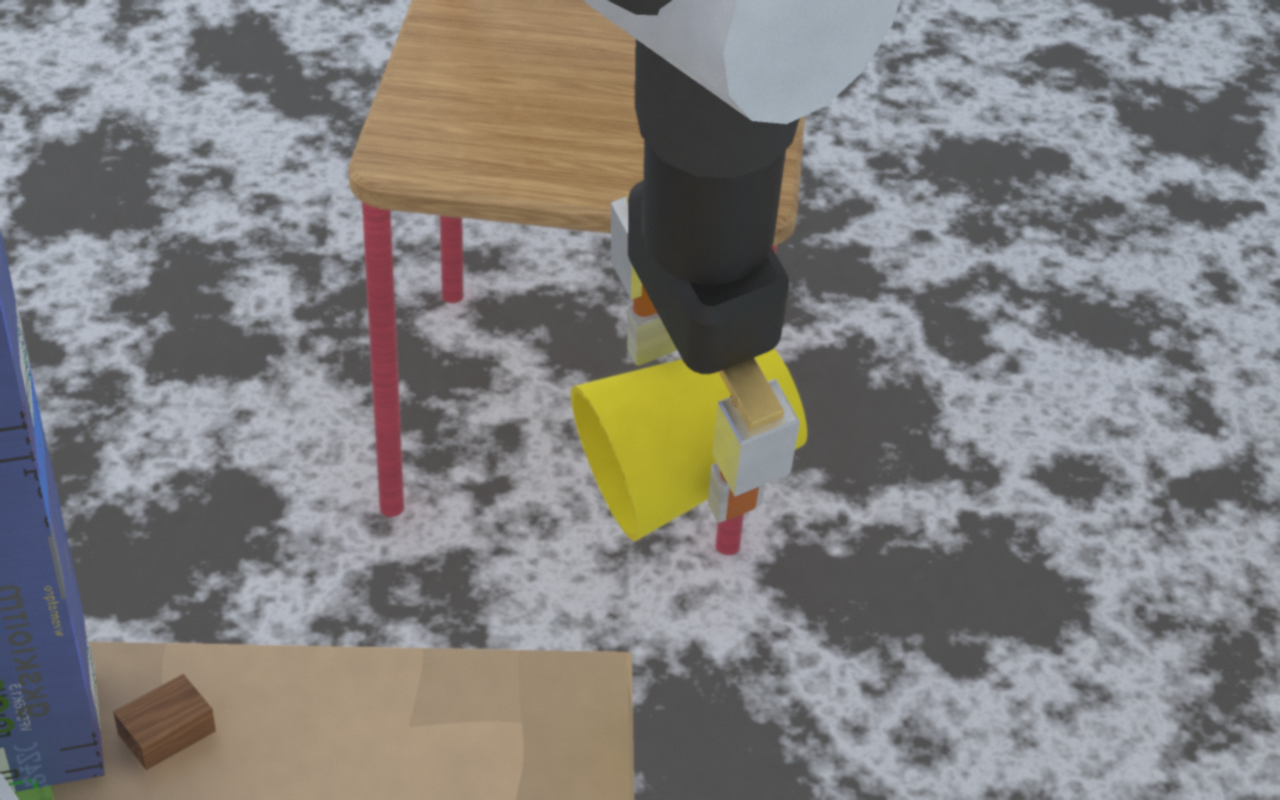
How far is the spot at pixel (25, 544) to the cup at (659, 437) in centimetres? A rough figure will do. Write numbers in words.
Twenty-three centimetres.
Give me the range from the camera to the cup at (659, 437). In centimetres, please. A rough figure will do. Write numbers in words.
Seventy-five centimetres.
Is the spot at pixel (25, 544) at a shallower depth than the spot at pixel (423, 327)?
Yes.
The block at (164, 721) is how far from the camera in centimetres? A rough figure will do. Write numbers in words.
Seventy-eight centimetres.
